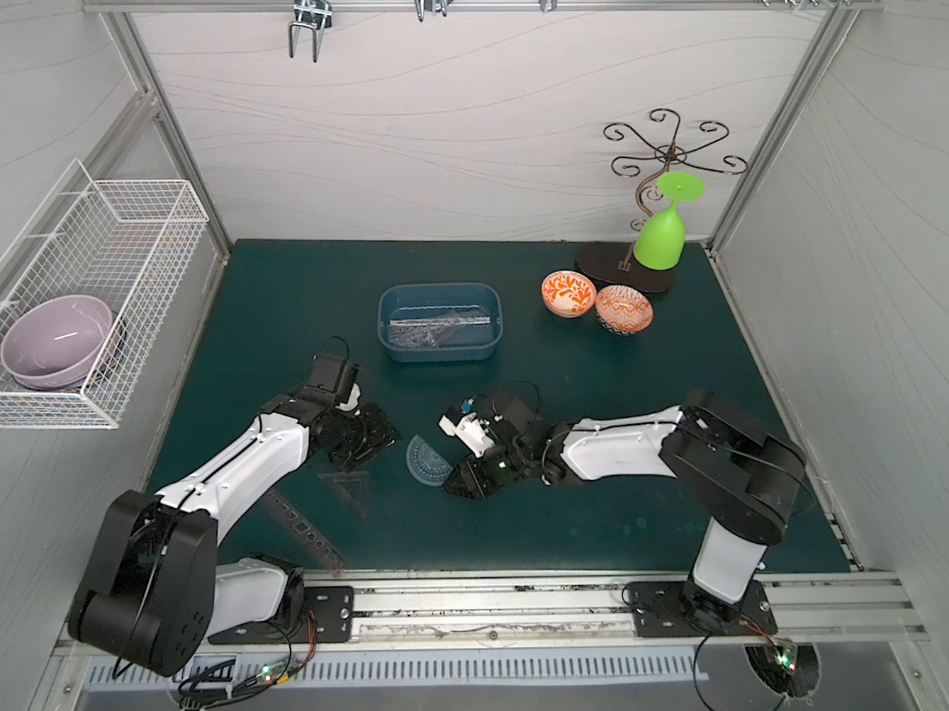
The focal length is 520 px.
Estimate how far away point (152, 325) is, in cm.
67.2
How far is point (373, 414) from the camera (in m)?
0.798
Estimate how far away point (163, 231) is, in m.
0.701
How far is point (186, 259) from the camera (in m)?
0.759
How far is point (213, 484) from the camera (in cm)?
48.5
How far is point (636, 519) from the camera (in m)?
0.844
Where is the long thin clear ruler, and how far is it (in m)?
(431, 321), 1.076 m
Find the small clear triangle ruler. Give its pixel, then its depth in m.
(356, 493), 0.868 m
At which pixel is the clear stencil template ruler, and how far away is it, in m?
(427, 333), 1.064 m
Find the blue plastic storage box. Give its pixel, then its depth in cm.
(417, 321), 107.8 cm
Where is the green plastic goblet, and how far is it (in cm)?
(660, 242), 93.4 cm
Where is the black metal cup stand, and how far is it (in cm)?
(614, 265), 117.3 cm
